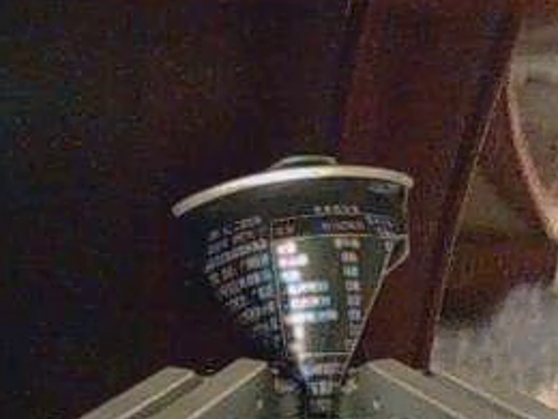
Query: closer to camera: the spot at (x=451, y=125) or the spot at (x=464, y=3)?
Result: The spot at (x=464, y=3).
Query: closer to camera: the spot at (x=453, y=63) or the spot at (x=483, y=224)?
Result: The spot at (x=453, y=63).
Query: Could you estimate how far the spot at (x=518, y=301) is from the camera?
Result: 1.449 m.
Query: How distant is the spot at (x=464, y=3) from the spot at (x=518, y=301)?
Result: 1.194 m.
